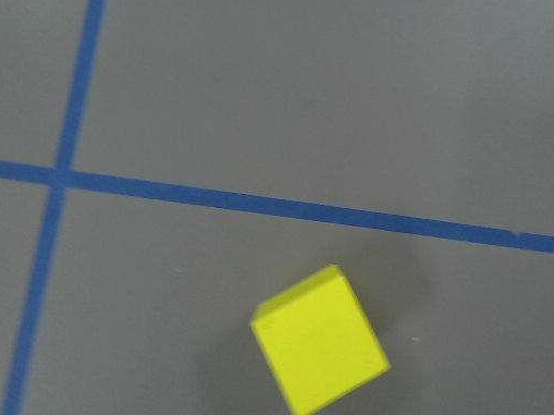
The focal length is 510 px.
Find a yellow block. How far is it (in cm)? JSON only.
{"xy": [316, 336], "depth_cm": 24.3}
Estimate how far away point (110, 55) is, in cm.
29.5
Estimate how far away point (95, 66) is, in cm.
29.4
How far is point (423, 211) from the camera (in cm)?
30.1
